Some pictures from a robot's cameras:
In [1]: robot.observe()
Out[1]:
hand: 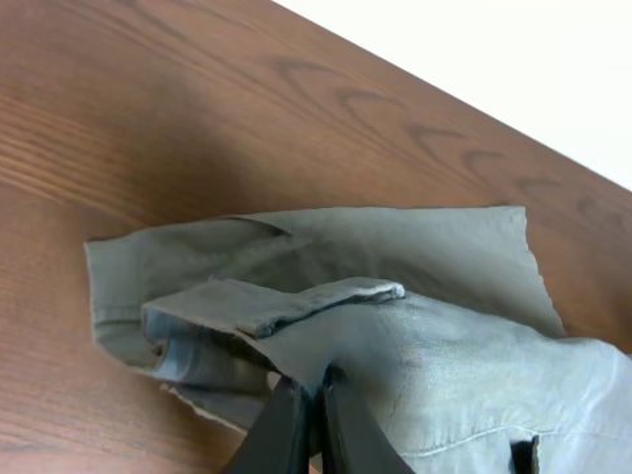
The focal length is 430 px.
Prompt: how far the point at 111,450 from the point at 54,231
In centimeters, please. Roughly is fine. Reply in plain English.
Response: Just about 18 cm.

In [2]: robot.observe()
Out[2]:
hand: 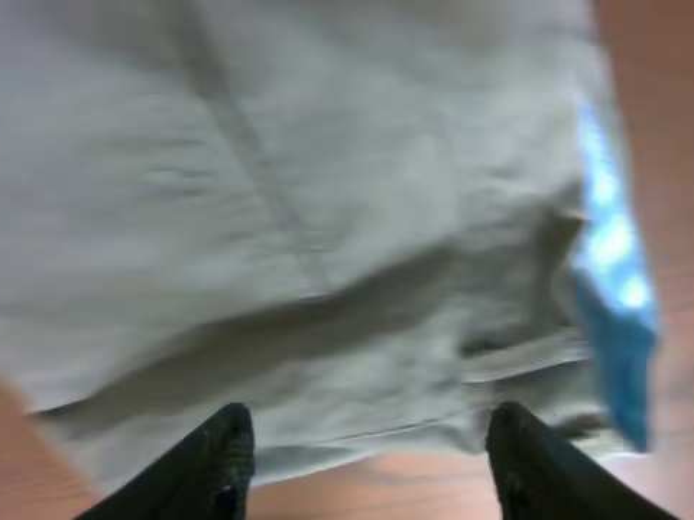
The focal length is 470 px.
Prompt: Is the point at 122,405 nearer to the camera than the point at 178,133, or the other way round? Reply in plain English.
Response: The point at 178,133 is closest.

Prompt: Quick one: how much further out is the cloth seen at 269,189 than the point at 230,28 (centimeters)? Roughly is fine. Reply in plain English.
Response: Roughly 3 cm farther from the camera.

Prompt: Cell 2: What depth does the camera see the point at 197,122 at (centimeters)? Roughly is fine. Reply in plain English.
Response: Estimated at 19 cm.

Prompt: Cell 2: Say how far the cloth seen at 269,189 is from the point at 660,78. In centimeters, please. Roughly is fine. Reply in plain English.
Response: Roughly 16 cm.

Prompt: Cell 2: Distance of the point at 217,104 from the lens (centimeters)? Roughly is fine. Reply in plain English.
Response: It's about 18 cm away.

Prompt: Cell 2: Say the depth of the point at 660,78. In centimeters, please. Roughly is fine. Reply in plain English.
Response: Somewhere near 17 cm.

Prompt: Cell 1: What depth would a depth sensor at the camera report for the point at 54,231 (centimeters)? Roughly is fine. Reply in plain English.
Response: The point at 54,231 sits about 35 cm away.

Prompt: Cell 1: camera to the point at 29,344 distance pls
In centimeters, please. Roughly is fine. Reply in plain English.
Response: Roughly 32 cm from the viewpoint.

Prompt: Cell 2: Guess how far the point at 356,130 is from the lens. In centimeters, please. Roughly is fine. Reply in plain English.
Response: The camera is 18 cm from the point at 356,130.

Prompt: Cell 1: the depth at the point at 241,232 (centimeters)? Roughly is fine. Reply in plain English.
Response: I'd estimate 42 cm.

